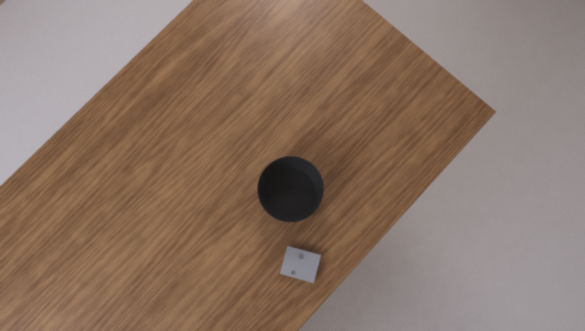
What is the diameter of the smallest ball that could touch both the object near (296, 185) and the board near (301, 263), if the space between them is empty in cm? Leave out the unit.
6

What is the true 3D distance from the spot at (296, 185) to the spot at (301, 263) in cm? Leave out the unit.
18

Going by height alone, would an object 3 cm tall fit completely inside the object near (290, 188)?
yes

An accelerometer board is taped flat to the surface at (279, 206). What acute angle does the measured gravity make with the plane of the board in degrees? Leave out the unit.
90

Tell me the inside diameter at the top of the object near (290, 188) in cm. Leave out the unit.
15

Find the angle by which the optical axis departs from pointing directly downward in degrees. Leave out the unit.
11

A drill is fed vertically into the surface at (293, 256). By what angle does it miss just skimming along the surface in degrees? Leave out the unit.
90

